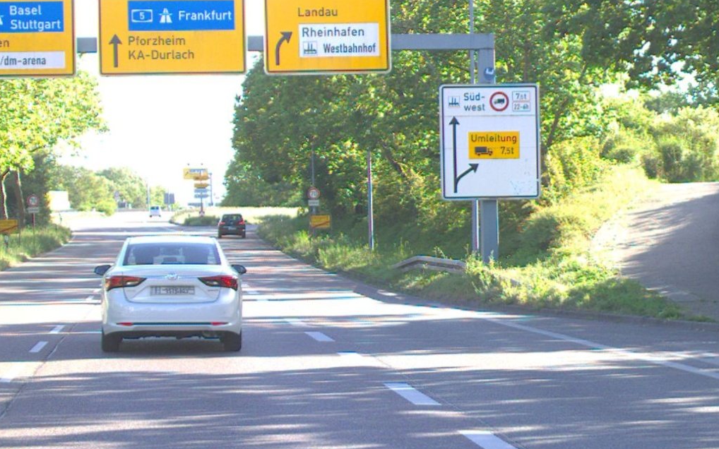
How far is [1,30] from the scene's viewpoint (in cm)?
5706

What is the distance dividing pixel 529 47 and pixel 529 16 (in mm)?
1401

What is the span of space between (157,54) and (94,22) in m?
1.62

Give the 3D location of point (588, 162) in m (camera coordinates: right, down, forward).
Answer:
(6.34, -1.70, 66.83)

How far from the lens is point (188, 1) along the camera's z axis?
5744cm

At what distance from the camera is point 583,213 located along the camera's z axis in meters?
53.2

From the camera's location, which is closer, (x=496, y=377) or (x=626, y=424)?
(x=626, y=424)

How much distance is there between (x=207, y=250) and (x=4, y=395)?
8388mm

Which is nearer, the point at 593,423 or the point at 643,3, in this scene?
the point at 593,423

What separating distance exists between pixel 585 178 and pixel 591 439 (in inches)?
1879

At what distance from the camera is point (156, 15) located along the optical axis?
57.4m

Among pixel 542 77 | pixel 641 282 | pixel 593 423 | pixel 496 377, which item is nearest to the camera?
pixel 593 423

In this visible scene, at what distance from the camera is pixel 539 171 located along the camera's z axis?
5825 centimetres

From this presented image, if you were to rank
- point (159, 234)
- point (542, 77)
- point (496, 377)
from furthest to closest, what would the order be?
point (542, 77), point (159, 234), point (496, 377)

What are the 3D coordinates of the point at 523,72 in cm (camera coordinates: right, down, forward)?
(431, -397, 6342)

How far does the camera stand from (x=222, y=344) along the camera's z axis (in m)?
30.0

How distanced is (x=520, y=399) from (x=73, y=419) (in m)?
4.42

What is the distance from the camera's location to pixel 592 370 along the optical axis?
25.4m

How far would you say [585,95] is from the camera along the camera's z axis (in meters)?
65.5

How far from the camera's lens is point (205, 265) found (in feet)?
96.4

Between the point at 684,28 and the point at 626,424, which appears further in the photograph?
the point at 684,28

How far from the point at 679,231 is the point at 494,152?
23.8ft

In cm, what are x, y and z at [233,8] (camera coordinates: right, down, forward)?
(-298, -509, 5754)
